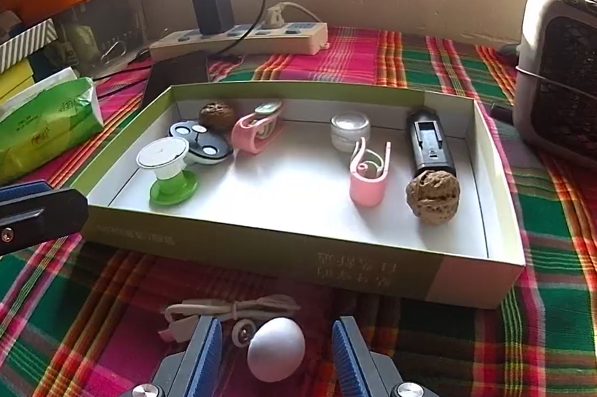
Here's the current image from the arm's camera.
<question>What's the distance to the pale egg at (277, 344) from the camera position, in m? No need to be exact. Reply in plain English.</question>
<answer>Measured from the camera, the pale egg at (277, 344) is 0.12 metres away.</answer>
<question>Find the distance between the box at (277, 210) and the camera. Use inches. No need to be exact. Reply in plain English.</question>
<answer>From where the picture was taken, the box at (277, 210) is about 8 inches away.</answer>
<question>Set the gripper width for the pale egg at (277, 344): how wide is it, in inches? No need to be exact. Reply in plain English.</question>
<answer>The true width of the pale egg at (277, 344) is 1 inch.</answer>
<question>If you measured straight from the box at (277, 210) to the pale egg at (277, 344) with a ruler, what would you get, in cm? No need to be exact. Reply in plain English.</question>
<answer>The 3D distance between the box at (277, 210) and the pale egg at (277, 344) comes to 9 centimetres.</answer>
